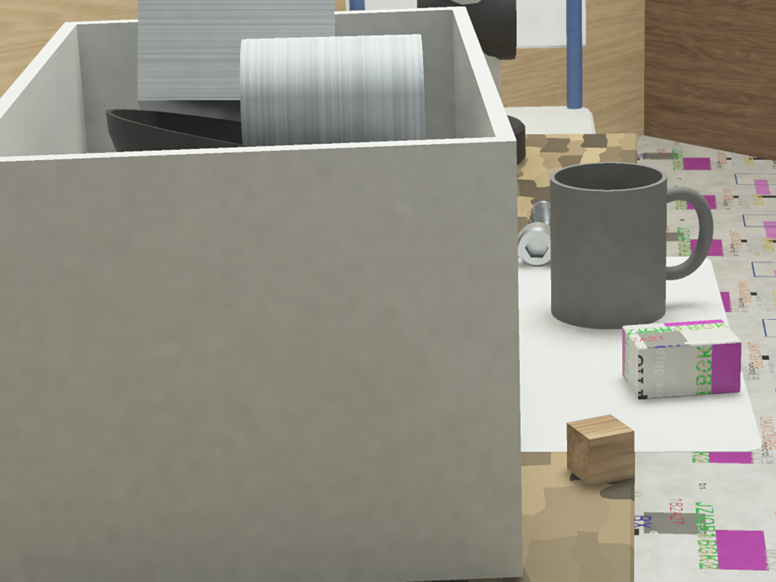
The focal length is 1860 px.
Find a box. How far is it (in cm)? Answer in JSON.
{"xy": [681, 359], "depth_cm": 112.9}
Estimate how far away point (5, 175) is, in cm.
84.7
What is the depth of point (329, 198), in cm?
85.4
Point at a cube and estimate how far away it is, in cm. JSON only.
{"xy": [600, 449], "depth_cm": 101.1}
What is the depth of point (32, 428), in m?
0.89
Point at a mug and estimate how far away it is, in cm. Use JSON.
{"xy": [332, 90], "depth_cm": 97.2}
